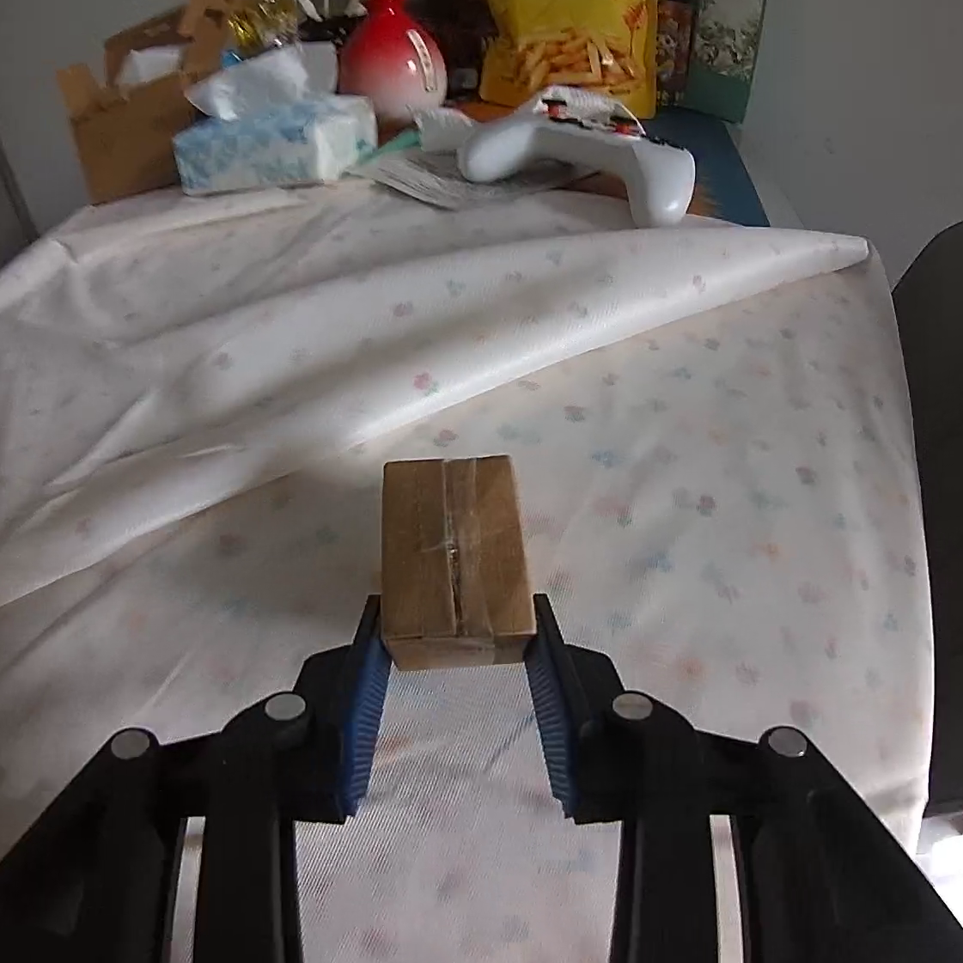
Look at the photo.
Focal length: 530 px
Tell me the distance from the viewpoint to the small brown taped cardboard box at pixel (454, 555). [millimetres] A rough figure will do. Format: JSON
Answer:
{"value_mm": 117}
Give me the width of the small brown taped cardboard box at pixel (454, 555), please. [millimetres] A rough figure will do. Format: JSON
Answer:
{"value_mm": 32}
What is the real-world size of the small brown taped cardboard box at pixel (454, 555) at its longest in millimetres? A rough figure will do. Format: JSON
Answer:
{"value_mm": 51}
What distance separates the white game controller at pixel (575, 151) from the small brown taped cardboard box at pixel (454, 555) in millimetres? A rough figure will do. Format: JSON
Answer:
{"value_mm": 279}
